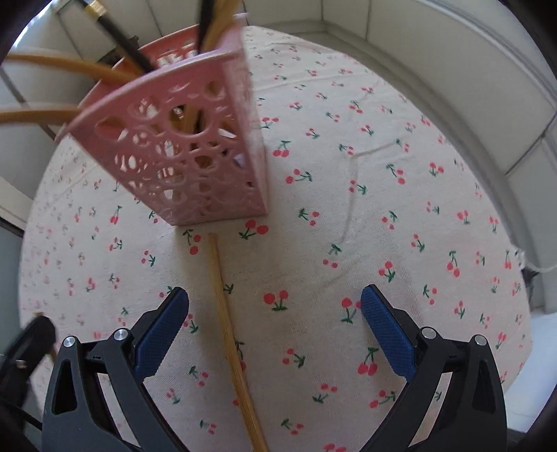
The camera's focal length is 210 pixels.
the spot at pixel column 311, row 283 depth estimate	11.8 centimeters.
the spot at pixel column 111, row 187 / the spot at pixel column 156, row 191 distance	12.3 centimeters.
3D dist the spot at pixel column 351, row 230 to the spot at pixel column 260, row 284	6.3 centimeters.
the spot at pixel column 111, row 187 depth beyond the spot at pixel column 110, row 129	11.0 centimeters.
